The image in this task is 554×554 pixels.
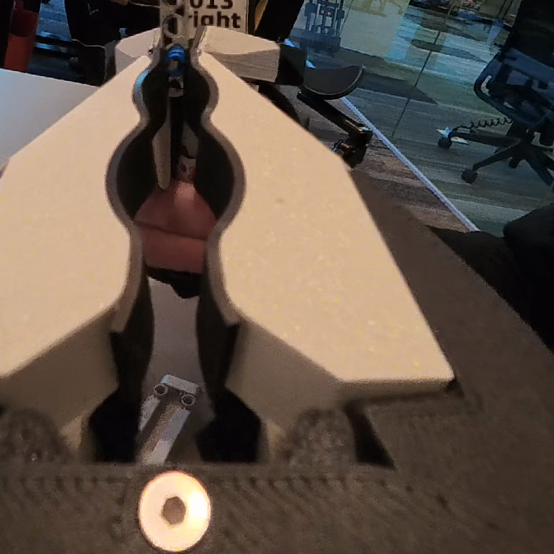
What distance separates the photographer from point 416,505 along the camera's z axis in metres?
0.060

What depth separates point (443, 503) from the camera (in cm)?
6.1

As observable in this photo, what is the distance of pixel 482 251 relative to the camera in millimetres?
427

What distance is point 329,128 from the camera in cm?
293.8

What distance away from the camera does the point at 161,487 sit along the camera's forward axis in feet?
0.189

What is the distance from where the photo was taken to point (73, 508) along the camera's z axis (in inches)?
2.14

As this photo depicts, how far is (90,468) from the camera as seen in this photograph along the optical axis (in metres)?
0.057

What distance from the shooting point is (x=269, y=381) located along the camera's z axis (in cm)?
7.5
